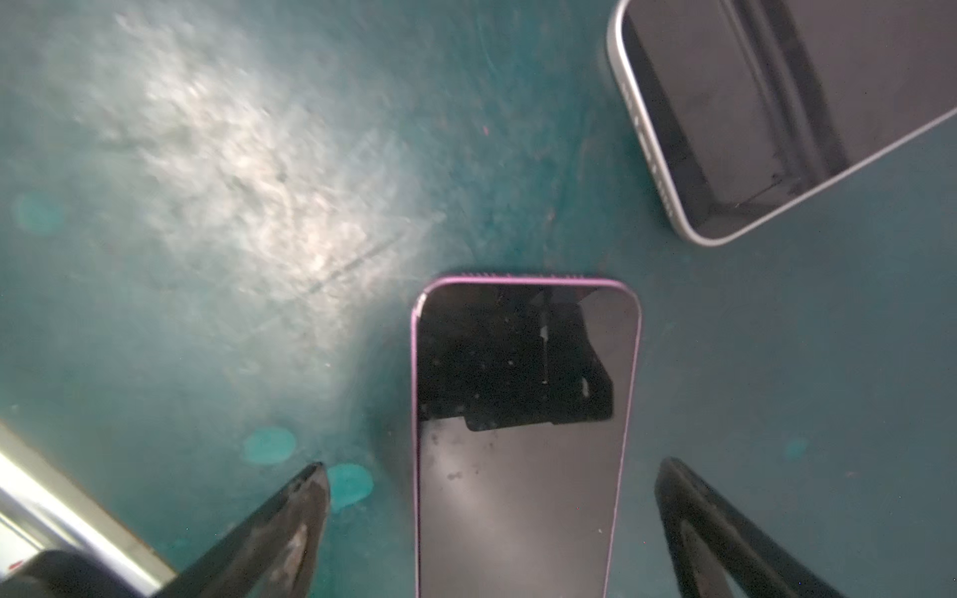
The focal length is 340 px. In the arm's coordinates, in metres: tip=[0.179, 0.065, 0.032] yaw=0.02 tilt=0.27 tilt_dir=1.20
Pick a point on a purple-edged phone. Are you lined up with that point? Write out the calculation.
Purple-edged phone: at (523, 347)
Going straight down, the gripper lands at: (482, 431)
Gap right in the picture ≈ 0.014 m
Gap up in the picture ≈ 0.029 m
Picture right, in the arm's axes = (cos(yaw), sin(yaw)) = (cos(0.02), sin(0.02)) = (1.000, 0.020)
Picture up, in the arm's axes = (-sin(yaw), cos(yaw)) = (-0.020, 1.000)
Move = gap right × picture right + gap up × picture up = 0.014 × (1.000, 0.020) + 0.029 × (-0.020, 1.000) = (0.013, 0.029) m
New position = tip + move = (0.179, 0.065) + (0.013, 0.029) = (0.192, 0.094) m
Distance to move = √(0.013² + 0.029²) = 0.032 m
Lined up (within 0.02 m)? 0.032 ≥ 0.02, so no
